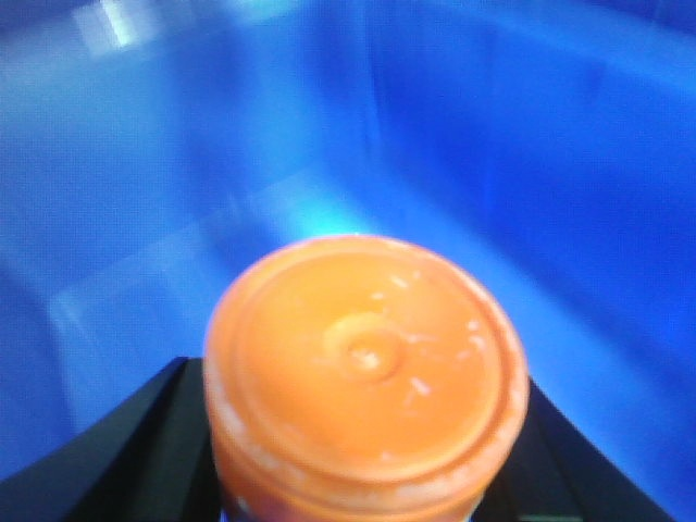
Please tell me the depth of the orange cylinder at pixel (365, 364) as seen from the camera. About 7.9 centimeters.
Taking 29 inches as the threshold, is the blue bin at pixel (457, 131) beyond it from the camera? Nope.
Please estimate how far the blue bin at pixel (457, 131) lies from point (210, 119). About 16.4 centimeters.
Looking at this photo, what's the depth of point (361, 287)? About 8.9 centimeters.
